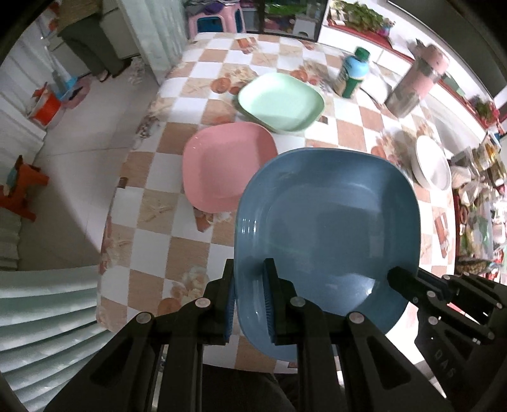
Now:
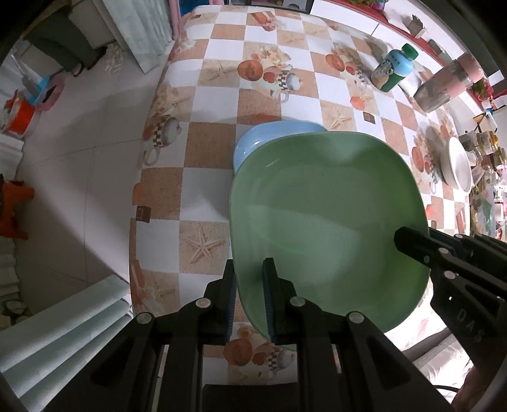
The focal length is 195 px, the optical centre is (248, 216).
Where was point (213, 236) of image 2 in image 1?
[165, 203]
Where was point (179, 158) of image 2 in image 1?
[154, 146]
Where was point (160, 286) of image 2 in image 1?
[121, 238]
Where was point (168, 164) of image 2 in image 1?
[146, 150]
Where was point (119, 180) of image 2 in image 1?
hidden
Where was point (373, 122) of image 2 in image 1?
[325, 123]
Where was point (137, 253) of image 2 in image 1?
[112, 210]
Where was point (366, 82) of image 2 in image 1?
[327, 91]
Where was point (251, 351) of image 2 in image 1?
hidden
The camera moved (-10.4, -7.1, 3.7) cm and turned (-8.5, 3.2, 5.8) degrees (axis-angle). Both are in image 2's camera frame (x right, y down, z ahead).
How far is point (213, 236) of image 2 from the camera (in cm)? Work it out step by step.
Match in image 1: (165, 203)
Lens distortion: too large to triangulate
Estimated depth ≈ 22.7 cm
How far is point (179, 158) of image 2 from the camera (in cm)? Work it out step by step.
Match in image 1: (154, 146)
Lens distortion: too large to triangulate
Estimated depth ≈ 22.5 cm
